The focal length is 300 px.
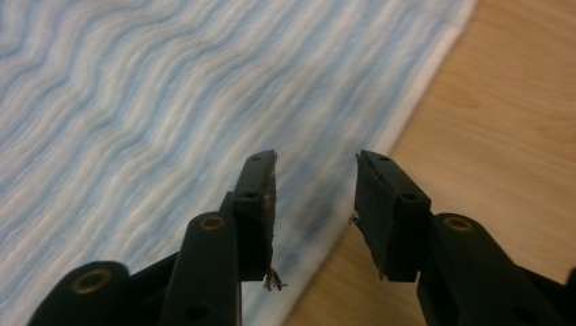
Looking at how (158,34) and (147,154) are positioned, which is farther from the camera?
(158,34)

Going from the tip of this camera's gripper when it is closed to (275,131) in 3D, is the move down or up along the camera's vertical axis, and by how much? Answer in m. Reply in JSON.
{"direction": "up", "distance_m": 0.022}

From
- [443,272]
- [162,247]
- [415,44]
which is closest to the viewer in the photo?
[443,272]

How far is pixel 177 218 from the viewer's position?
0.13 m

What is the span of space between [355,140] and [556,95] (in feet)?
0.34

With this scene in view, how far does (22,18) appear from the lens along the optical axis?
0.17 metres

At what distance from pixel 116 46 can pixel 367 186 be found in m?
0.16

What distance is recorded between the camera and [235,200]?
0.240ft

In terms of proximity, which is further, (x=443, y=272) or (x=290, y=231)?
(x=290, y=231)

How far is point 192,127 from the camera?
146 millimetres

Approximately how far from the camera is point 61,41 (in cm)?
16.4

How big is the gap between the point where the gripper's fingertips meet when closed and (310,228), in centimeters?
2.8

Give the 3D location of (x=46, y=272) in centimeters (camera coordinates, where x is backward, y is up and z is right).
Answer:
(-12.6, -4.7, -10.4)

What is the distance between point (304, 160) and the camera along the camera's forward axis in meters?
0.14

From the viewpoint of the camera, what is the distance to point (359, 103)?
147 mm

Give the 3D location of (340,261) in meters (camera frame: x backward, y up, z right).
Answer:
(-0.125, -0.042, 0.022)

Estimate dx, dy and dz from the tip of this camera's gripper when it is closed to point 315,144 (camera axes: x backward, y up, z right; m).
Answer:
(-0.029, 0.015, 0.005)

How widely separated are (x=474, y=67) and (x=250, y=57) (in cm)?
11.7

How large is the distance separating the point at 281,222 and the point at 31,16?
18.7 centimetres

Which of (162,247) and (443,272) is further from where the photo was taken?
(162,247)

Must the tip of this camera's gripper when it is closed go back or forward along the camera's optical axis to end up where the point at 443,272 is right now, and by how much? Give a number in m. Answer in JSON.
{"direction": "back", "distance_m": 0.052}

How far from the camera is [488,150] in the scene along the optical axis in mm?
138

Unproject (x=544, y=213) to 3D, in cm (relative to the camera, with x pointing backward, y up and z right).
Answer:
(-12.9, -2.3, 11.3)

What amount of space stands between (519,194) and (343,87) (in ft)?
0.31

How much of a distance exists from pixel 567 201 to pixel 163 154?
185 mm

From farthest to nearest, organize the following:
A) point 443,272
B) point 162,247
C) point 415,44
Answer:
1. point 415,44
2. point 162,247
3. point 443,272

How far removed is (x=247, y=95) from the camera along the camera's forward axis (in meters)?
0.15
